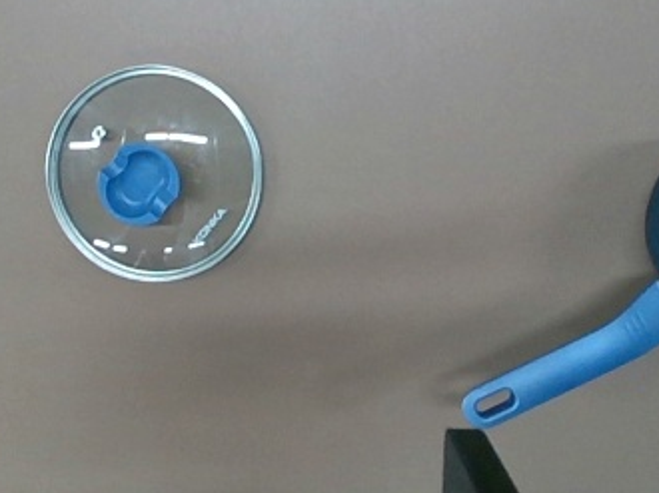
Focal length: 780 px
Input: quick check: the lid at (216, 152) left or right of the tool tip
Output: left
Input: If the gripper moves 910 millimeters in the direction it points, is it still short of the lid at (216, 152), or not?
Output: no
